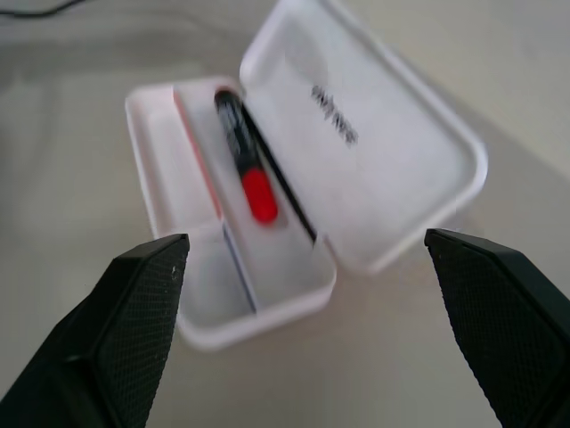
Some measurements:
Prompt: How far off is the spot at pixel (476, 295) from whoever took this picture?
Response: 7.7 centimeters

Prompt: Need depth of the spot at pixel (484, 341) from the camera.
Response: 7.4 centimeters

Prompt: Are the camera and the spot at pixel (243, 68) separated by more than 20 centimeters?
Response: Yes

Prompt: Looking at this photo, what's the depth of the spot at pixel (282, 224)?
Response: 24.0 centimeters

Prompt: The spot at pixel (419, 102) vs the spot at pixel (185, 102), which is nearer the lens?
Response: The spot at pixel (419, 102)

